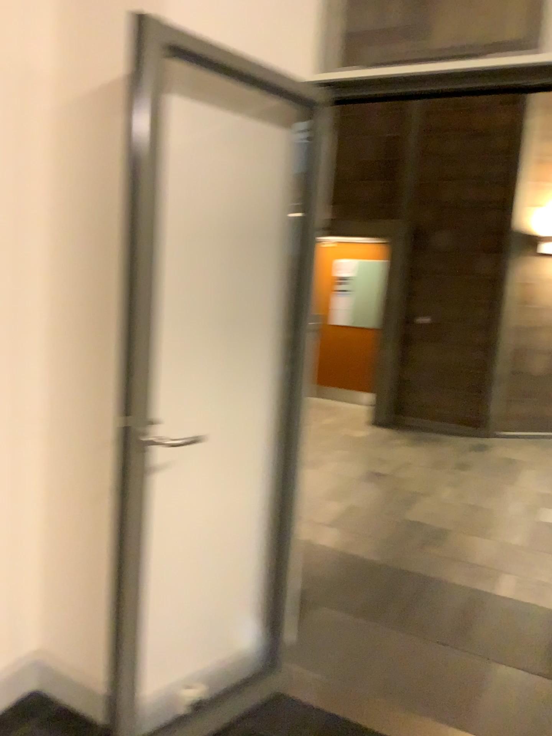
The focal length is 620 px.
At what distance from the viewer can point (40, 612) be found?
7.12ft

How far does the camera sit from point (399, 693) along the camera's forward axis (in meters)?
2.28

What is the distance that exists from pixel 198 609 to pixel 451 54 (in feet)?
6.53

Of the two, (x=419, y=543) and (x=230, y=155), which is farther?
(x=419, y=543)

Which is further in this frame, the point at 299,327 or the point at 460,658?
the point at 460,658

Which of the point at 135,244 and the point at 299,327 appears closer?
the point at 135,244

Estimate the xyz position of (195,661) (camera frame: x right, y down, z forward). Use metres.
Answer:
(-0.28, 1.03, 2.14)

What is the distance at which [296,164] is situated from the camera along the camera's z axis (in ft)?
6.98

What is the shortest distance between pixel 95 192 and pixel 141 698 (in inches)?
63.1

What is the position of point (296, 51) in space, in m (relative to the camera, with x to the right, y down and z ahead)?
(0.06, -1.05, 2.07)

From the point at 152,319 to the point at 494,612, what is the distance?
7.43 feet

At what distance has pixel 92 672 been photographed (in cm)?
209

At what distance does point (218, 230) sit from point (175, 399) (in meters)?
0.55

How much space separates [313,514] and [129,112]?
2862mm

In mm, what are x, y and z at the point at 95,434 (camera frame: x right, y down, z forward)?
(-593, 222, 1999)

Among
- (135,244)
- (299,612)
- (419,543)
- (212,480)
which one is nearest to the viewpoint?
(135,244)

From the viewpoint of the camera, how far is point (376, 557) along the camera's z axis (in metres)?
3.41

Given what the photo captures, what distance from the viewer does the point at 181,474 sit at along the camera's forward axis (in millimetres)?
1986

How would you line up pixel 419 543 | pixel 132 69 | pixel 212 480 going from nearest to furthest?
pixel 132 69 < pixel 212 480 < pixel 419 543

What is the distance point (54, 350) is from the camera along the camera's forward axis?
6.73ft

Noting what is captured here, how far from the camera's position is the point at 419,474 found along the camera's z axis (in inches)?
196

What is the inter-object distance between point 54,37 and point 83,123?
0.95ft

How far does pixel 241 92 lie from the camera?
1925 millimetres
